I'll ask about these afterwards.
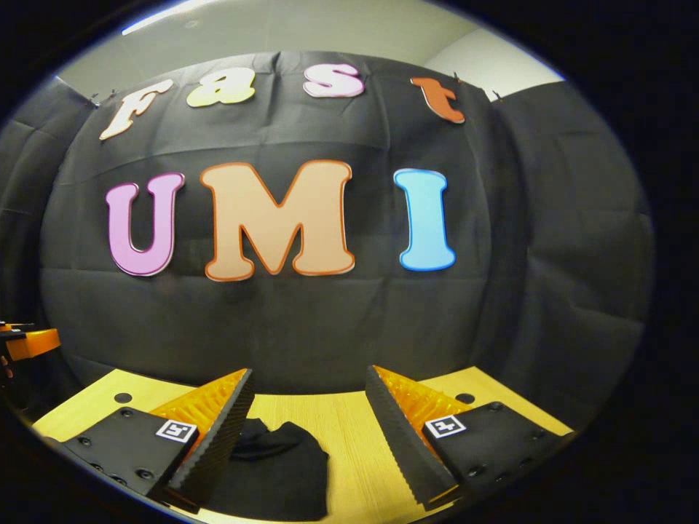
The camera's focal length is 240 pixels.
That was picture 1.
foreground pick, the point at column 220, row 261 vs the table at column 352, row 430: The table at column 352, row 430
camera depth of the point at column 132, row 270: 42.5cm
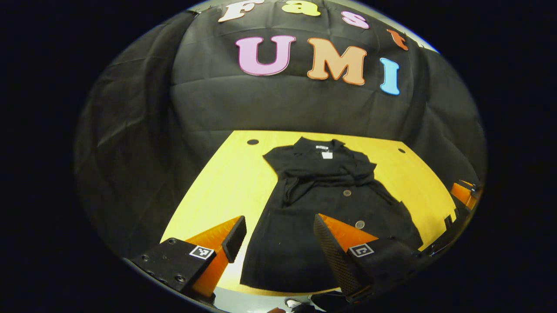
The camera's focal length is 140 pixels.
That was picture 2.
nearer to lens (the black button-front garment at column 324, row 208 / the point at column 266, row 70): The black button-front garment at column 324, row 208
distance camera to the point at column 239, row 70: 55.6cm
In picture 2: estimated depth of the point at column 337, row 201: 30.7cm
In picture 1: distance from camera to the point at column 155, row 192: 43.4cm
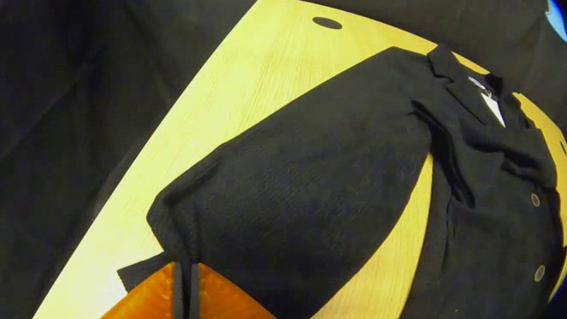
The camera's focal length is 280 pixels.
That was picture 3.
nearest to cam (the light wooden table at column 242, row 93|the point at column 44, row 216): The light wooden table at column 242, row 93
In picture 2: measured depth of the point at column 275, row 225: 25.4cm
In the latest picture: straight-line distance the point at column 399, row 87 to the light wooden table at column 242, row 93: 20.0cm
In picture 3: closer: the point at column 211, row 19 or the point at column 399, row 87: The point at column 399, row 87
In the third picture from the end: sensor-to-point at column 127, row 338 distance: 41.4cm
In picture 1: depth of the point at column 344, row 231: 55.3cm
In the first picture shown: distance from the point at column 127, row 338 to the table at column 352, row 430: 65.0cm
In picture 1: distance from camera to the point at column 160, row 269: 44.7cm
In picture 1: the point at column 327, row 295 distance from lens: 54.7cm
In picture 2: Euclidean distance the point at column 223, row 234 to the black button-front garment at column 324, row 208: 25.8cm
